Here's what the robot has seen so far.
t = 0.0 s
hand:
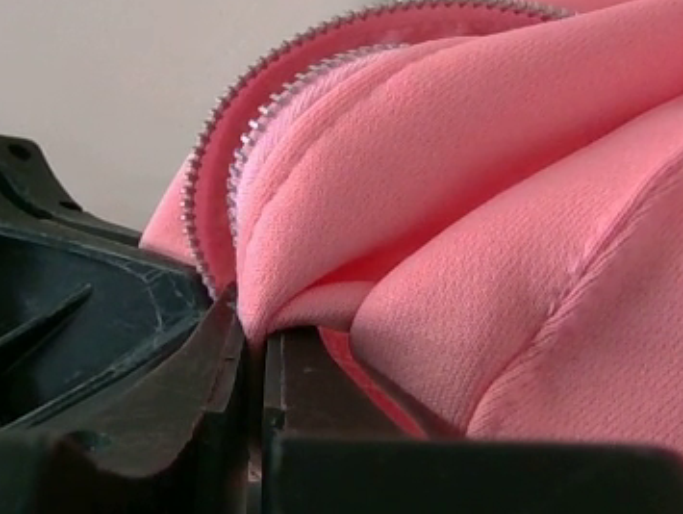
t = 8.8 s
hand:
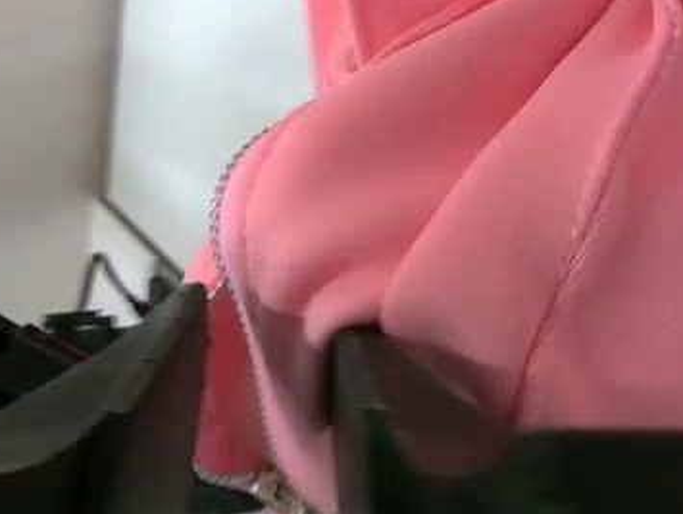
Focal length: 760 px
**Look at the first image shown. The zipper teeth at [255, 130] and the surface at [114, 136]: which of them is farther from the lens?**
The surface at [114, 136].

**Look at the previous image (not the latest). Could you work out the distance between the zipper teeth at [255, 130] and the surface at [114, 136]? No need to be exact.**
68cm.

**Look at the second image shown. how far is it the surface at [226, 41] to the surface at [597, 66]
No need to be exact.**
47cm.

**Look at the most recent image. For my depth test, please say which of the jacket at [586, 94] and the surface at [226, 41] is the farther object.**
The surface at [226, 41].

